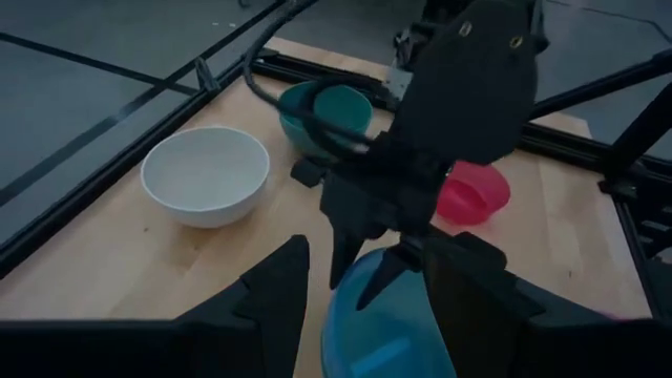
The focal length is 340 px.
If the end effector wanted to touch the light blue bowl at pixel 381,340, how should it shift along each of its own axes?
a: 3.2 centimeters left, then 19.6 centimeters down, then 16.7 centimeters forward b: 3.2 centimeters left, then 19.6 centimeters up, then 16.7 centimeters forward c: 3.2 centimeters right, then 19.6 centimeters down, then 16.7 centimeters forward d: 3.2 centimeters right, then 19.6 centimeters up, then 16.7 centimeters forward
Answer: c
distance camera the white bowl at pixel 204,169
a: 47.1 centimeters b: 97.7 centimeters
Answer: a
So is the white bowl at pixel 204,169 left of the fingers, or right of them?
a: left b: right
Answer: a
